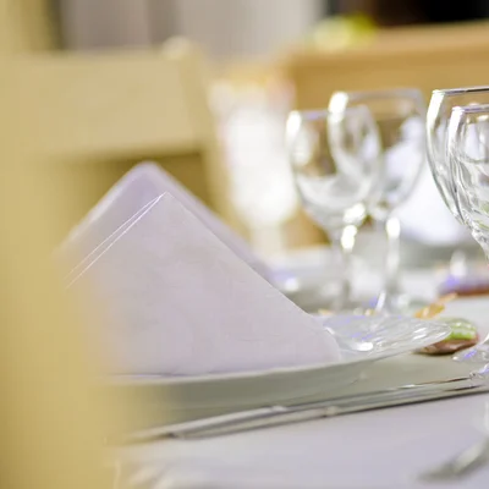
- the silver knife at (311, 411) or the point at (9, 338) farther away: the silver knife at (311, 411)
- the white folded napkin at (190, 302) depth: 98.9 cm
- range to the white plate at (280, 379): 96.7 cm
